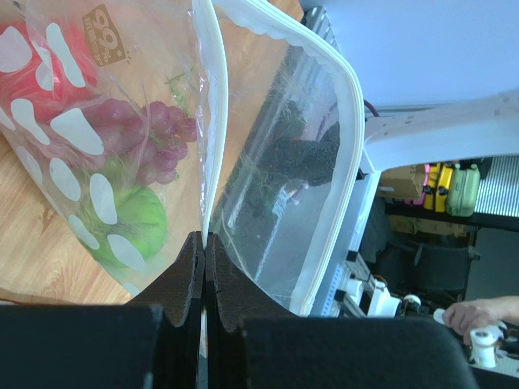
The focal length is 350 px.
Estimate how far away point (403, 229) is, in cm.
409.1
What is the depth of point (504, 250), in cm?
359.8
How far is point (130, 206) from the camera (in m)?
0.17
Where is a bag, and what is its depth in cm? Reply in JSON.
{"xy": [463, 196], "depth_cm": 358.2}
